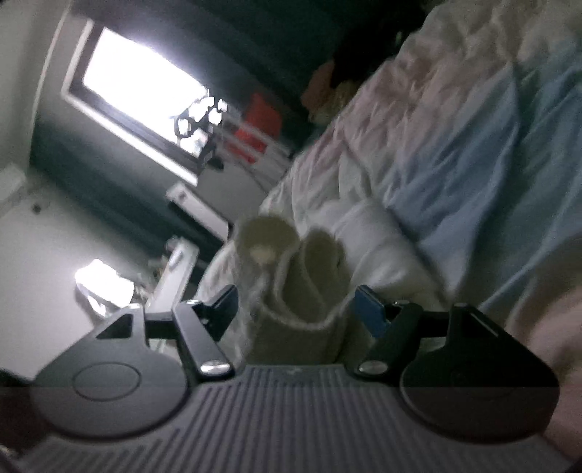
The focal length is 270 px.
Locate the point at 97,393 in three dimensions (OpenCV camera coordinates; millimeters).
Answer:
(-44, 36, 39)

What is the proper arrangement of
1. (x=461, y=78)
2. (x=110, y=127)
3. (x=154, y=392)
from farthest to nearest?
(x=110, y=127) > (x=461, y=78) > (x=154, y=392)

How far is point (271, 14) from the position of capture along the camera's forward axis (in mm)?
1091

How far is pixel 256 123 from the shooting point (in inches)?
47.11

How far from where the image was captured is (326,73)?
1.166 meters

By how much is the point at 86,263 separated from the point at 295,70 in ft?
6.420

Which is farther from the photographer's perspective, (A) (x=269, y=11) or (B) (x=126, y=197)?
(B) (x=126, y=197)

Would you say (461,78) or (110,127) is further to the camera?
(110,127)

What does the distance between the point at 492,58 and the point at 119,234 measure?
2.365 metres

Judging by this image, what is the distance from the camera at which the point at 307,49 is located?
120.6cm

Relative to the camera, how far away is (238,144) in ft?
3.717

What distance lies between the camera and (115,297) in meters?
1.603

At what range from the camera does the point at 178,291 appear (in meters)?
1.618

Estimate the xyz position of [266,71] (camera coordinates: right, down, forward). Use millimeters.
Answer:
(-182, -879, 1297)

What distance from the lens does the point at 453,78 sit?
0.865 feet

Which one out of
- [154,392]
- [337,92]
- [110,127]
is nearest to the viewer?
[154,392]

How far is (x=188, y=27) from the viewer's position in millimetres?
1117

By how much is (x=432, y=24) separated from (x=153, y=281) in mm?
2035

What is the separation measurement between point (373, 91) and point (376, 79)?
3.2cm

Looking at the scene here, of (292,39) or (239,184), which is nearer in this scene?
(292,39)

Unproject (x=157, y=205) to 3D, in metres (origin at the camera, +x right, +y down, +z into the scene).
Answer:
(-1.054, -0.195, 1.817)

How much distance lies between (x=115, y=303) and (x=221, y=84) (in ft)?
5.353

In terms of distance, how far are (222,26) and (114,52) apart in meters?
0.813
